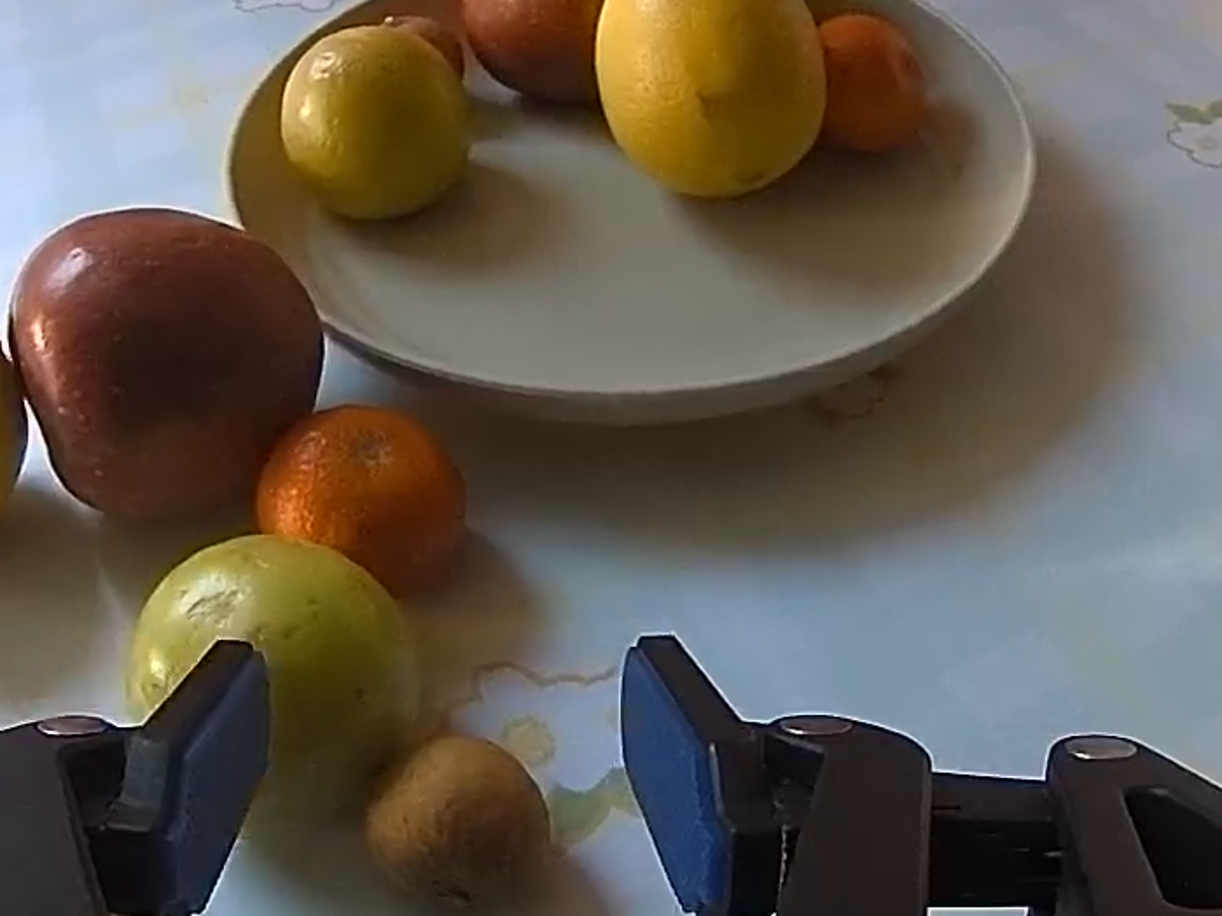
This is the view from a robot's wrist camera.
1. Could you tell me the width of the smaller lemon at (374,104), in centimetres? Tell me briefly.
The estimated width of the smaller lemon at (374,104) is 4.7 centimetres.
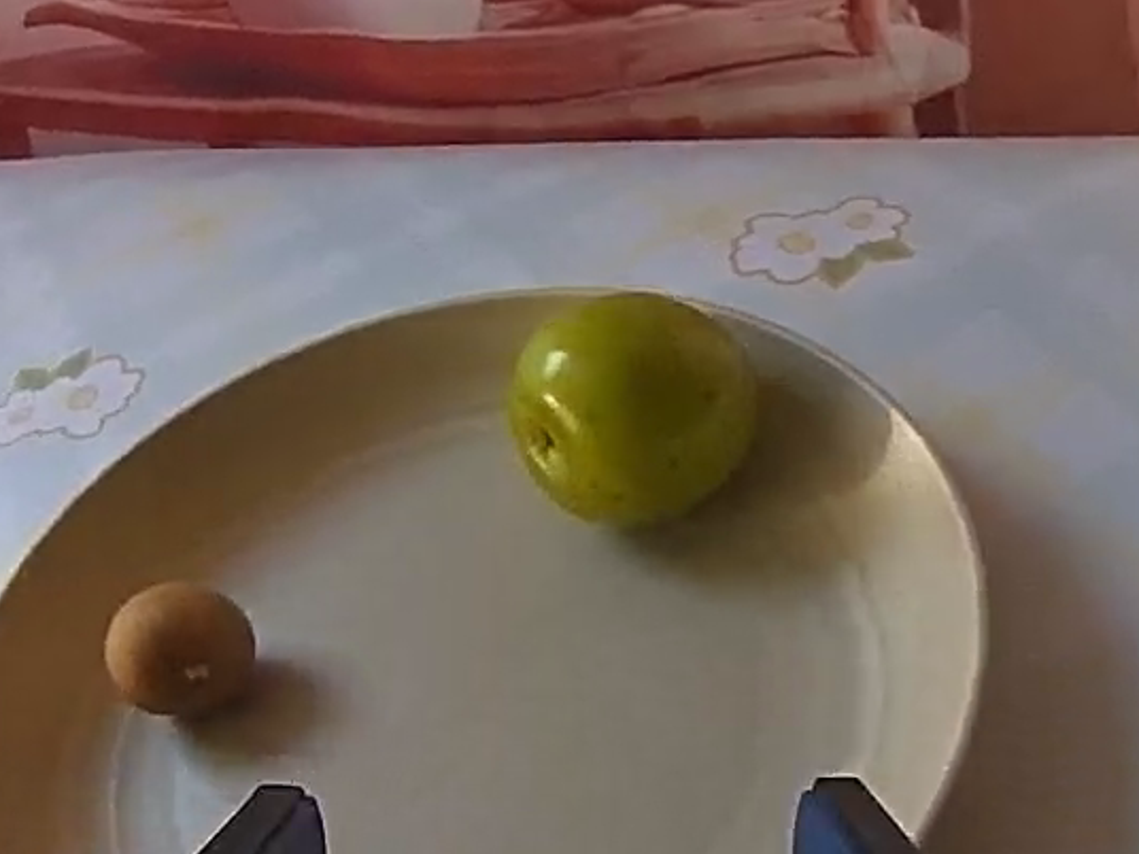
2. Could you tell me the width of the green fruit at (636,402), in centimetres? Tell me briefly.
The estimated width of the green fruit at (636,402) is 4.8 centimetres.
